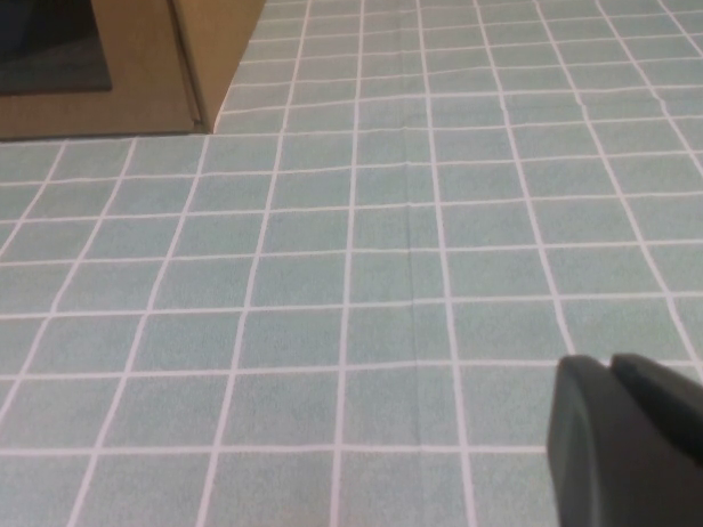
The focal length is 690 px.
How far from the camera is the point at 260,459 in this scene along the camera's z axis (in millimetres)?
256

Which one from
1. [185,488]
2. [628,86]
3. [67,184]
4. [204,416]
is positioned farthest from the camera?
[628,86]

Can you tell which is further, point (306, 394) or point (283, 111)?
point (283, 111)

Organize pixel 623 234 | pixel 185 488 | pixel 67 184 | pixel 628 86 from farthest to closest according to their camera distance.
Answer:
pixel 628 86, pixel 67 184, pixel 623 234, pixel 185 488

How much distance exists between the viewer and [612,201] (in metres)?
0.36

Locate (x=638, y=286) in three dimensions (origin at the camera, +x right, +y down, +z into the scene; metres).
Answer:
(0.127, 0.011, 0.311)

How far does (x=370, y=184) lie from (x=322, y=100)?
0.354 ft

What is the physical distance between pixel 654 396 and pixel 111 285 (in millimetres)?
288

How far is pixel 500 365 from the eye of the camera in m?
0.28

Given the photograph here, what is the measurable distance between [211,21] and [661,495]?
431 millimetres

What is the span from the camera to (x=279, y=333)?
0.30m

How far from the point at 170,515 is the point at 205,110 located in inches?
10.64

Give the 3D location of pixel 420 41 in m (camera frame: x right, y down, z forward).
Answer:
(0.052, -0.168, 0.529)

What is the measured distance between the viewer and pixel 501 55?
501 millimetres

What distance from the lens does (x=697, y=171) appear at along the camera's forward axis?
0.38 meters

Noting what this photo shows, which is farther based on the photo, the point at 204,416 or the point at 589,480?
the point at 204,416

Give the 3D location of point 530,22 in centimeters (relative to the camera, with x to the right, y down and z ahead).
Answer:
(13.7, -18.6, 54.0)

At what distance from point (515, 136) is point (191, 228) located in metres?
0.20

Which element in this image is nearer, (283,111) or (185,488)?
(185,488)

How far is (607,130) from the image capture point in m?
0.41

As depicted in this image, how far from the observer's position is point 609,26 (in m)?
0.52

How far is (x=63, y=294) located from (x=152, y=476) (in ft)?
0.41

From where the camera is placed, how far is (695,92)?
17.28 inches
